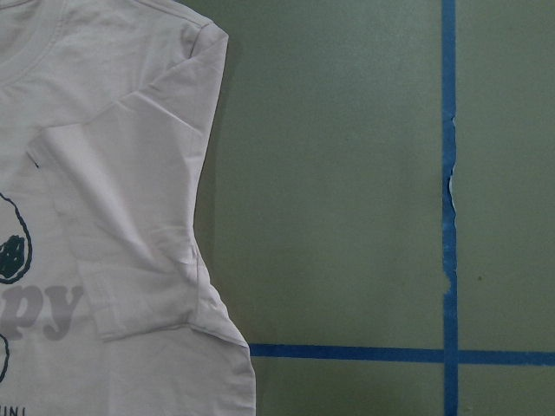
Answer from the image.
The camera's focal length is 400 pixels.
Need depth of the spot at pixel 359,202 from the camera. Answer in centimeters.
Close to 30.6 centimeters.
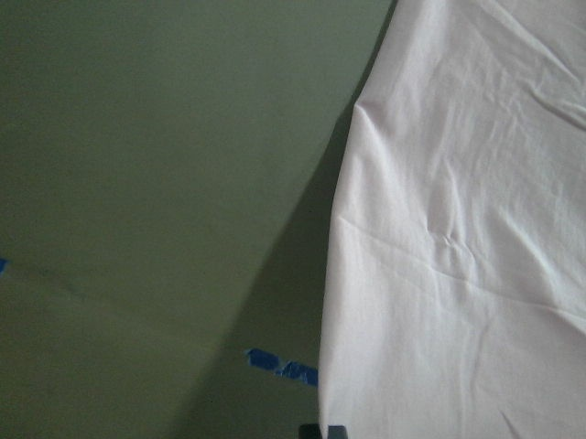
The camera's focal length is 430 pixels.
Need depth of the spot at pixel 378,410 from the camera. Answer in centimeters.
Close to 23.4 centimeters.
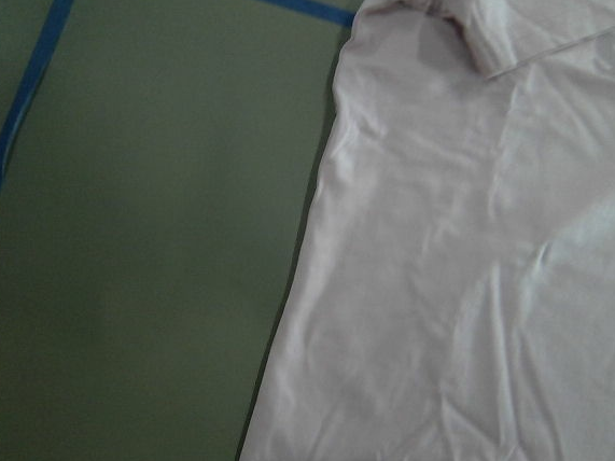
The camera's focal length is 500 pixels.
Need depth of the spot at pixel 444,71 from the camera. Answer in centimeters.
Close to 28.7 centimeters.
